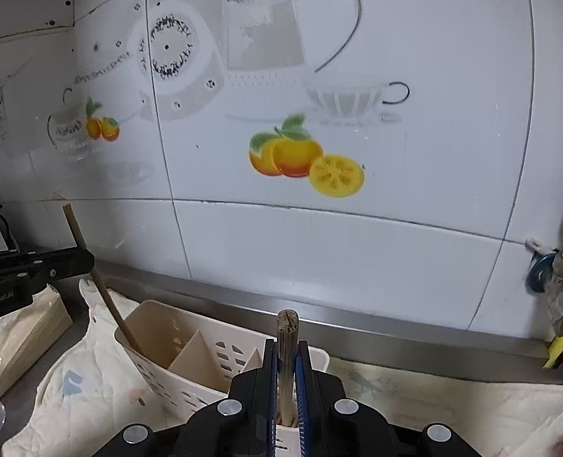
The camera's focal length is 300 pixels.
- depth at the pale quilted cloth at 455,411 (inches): 9.9
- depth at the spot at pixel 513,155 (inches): 7.1
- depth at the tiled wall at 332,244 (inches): 10.9
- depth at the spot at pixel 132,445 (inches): 2.0
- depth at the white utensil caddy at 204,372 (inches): 11.0
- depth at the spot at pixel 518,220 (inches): 7.8
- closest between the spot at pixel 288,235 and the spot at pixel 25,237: spot at pixel 288,235
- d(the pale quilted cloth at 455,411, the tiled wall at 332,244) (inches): 9.4
